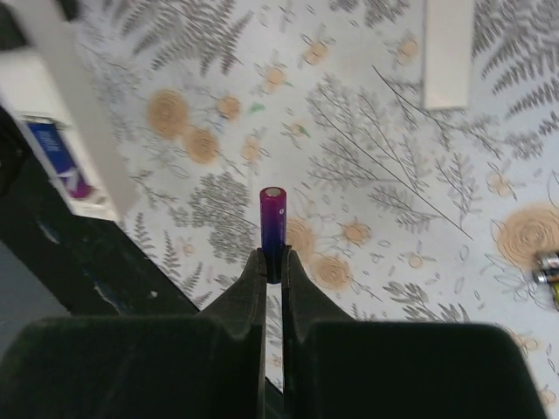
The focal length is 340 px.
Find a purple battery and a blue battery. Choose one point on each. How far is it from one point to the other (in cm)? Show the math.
Purple battery: pixel (272, 196), depth ≈ 12.4 cm
Blue battery: pixel (44, 128), depth ≈ 14.6 cm
Offset across the image ≈ 10.3 cm
Depth offset = 14.6 - 12.4 = 2.2 cm
Total distance = √(offset across the image² + depth offset²) = √(10.3² + 2.2²) = 10.5 cm
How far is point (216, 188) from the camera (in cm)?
28.6
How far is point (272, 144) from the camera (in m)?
0.266
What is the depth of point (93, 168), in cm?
15.7
